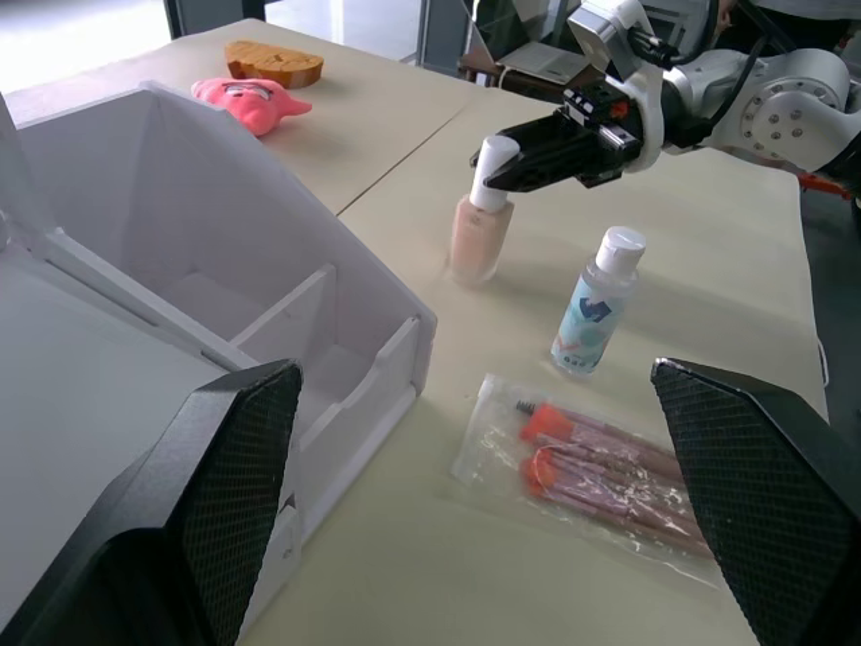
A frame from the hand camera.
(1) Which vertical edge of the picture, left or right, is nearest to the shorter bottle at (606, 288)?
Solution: right
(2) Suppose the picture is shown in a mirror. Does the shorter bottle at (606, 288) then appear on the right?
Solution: no
